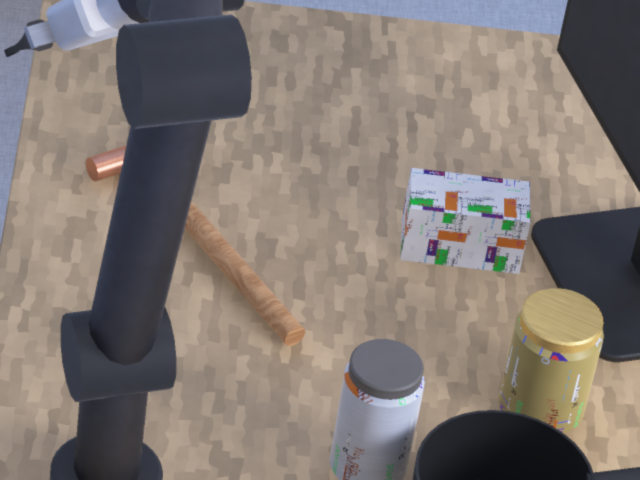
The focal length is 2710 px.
Distance of the box at pixel 465,220 relative to the jar at pixel 552,358? In feet, please.
About 0.8 ft.
Find the depth of the surface at 585,68. In feet, please.
About 9.6 ft.
Checking: how far is the surface at 381,149 from my camera right now? In feet, please.
About 9.9 ft.
What's the depth to the surface at 341,311? In feet, please.
About 9.2 ft.
